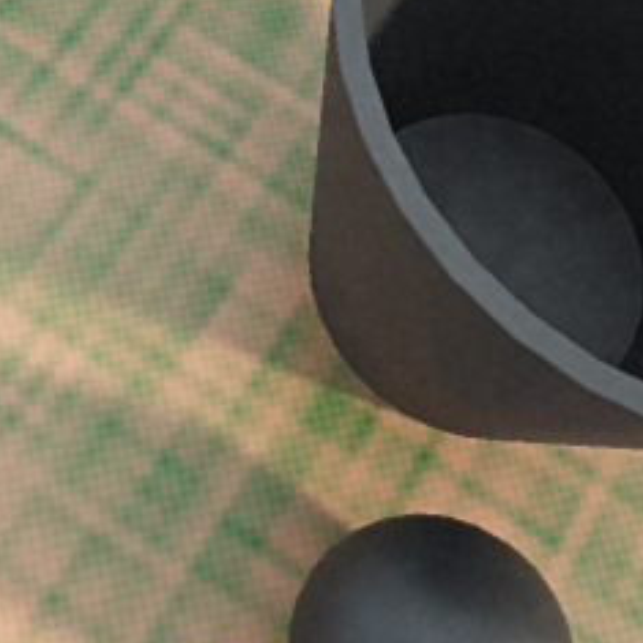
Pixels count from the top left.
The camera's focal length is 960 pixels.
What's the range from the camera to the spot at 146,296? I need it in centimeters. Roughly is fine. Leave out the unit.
17
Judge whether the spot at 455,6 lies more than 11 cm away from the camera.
yes
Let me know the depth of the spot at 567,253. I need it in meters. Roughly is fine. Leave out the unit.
0.18
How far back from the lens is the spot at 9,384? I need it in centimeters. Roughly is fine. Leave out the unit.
16
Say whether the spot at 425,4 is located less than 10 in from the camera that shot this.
yes
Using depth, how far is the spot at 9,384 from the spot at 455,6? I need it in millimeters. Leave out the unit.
95
